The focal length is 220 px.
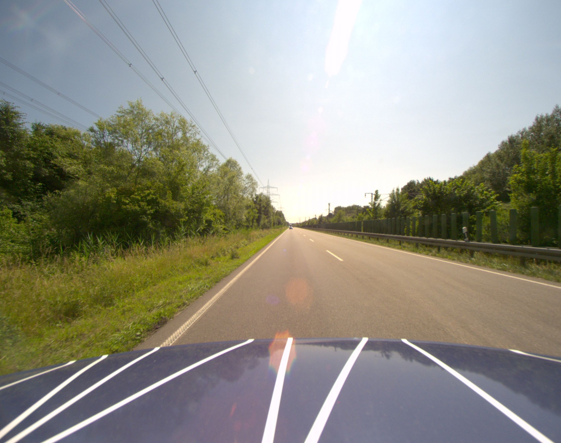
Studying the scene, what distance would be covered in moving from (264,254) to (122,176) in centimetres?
1280

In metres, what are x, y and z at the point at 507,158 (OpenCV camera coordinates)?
(43.62, -12.02, 40.95)

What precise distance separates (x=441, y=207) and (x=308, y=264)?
1079cm

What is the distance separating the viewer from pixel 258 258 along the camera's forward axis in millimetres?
11553

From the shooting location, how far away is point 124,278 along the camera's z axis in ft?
18.9

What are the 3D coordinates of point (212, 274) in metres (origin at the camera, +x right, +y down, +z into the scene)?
(-2.34, 1.85, 7.75)

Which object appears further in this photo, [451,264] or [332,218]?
[332,218]

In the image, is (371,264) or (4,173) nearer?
(371,264)

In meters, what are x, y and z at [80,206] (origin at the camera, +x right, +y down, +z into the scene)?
(-11.37, -0.82, 13.22)

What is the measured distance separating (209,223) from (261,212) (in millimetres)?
29660

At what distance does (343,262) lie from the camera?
943 cm

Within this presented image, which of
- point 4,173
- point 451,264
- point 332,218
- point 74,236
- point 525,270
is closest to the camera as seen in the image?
point 525,270

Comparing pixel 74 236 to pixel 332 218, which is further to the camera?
pixel 332 218

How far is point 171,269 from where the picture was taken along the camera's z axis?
8.27 metres

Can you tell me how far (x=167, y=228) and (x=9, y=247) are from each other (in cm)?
1067

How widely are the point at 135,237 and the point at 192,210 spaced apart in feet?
11.5

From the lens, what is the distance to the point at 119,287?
207 inches

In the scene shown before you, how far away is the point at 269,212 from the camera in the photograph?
62.7 meters

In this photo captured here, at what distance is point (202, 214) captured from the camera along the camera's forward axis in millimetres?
15857

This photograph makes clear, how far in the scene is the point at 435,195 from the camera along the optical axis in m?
14.4

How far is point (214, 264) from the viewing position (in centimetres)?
1070

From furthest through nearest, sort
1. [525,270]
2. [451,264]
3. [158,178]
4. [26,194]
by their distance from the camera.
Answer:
1. [26,194]
2. [158,178]
3. [451,264]
4. [525,270]

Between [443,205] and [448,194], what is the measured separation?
827 mm
